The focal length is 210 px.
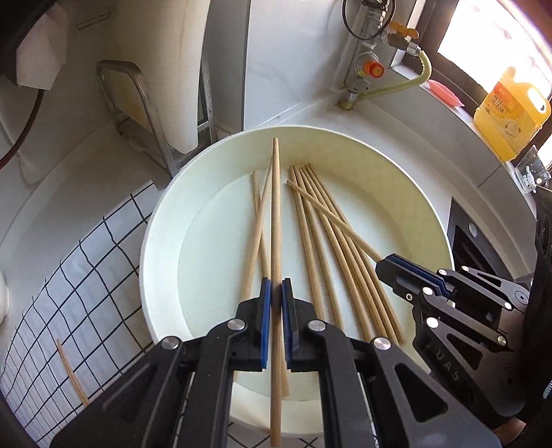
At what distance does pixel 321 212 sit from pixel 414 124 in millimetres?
341

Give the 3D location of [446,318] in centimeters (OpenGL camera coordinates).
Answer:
(9.4, -4.8, -8.0)

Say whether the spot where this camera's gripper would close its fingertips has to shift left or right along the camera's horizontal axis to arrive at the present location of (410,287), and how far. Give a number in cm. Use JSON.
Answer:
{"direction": "right", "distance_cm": 8.9}

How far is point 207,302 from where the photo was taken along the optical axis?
0.177 metres

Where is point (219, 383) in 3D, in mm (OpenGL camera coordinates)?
(-17, -45, -49)

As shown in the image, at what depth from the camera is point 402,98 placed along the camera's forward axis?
315 mm

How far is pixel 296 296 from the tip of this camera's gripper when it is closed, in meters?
0.068

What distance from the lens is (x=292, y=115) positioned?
29.5 cm

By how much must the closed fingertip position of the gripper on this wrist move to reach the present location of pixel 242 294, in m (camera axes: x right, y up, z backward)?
(-0.030, -0.022, -0.053)

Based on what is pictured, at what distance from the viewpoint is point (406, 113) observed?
333 mm

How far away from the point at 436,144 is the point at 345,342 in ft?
1.556

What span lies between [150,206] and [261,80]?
196mm

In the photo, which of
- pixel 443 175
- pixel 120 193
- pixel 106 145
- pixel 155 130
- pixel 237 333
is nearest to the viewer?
pixel 237 333

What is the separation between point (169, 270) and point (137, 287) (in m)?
0.071

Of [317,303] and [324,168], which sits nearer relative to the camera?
[317,303]

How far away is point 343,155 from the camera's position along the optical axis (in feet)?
0.778

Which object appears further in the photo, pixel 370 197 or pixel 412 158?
pixel 412 158

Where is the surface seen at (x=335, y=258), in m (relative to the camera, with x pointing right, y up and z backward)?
(0.061, -0.028, -0.210)

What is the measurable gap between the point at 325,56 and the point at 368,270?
13.10 inches

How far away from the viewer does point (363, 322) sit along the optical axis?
0.180 m

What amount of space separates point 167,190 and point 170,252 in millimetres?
55

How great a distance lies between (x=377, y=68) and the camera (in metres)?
0.253

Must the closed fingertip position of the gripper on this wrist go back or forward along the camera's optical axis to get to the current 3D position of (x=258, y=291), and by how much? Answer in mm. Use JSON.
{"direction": "forward", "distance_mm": 56}

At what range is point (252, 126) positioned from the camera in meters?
0.255

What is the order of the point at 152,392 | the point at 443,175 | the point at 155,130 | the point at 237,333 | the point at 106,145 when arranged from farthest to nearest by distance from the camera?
1. the point at 443,175
2. the point at 106,145
3. the point at 155,130
4. the point at 237,333
5. the point at 152,392

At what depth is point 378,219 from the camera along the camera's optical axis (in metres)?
0.240
